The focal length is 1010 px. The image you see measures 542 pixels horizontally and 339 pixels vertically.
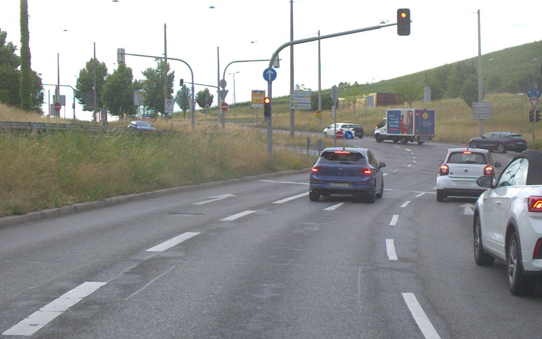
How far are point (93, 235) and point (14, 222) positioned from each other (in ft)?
7.07

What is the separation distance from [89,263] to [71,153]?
43.6ft

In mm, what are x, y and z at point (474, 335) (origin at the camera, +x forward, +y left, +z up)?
(8212, -1655, -1333)

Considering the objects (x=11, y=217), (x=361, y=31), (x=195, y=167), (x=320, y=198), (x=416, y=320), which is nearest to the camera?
(x=416, y=320)

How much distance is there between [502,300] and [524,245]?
0.61m

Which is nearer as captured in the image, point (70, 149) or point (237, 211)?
point (237, 211)

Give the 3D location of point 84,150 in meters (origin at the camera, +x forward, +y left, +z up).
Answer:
(25.54, 4.71, 0.49)

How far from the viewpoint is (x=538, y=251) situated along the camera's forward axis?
9.79m

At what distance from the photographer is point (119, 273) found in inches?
460

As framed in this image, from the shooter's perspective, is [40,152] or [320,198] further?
[320,198]

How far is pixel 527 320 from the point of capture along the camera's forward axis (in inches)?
363

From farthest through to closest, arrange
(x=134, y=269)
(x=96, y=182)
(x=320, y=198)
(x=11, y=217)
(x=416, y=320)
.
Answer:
(x=320, y=198)
(x=96, y=182)
(x=11, y=217)
(x=134, y=269)
(x=416, y=320)

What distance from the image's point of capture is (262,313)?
9.17m

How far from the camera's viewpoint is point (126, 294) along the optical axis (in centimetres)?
1023

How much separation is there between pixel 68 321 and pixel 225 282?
112 inches

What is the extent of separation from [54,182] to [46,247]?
763 centimetres

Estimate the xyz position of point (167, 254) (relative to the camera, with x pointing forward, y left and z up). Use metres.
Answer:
(13.38, 1.38, -1.12)

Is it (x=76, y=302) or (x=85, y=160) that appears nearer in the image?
(x=76, y=302)

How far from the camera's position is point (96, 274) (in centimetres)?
1154

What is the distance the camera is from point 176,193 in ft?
90.7

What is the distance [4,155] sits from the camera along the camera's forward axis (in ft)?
65.5

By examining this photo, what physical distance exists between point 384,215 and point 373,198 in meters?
5.78

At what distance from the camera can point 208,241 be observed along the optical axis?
50.0 feet
